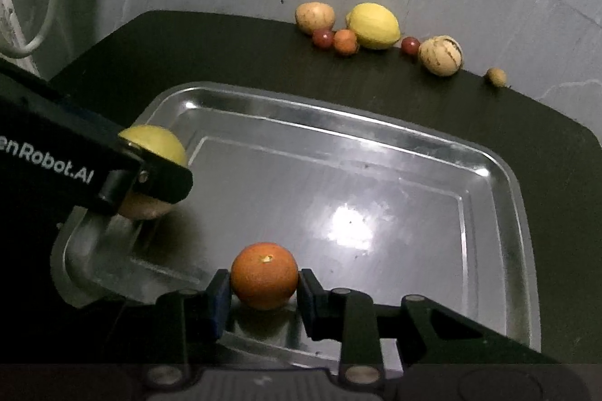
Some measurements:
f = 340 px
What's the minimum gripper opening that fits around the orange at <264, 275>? ~3.0cm
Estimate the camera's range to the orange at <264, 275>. ~14.0cm
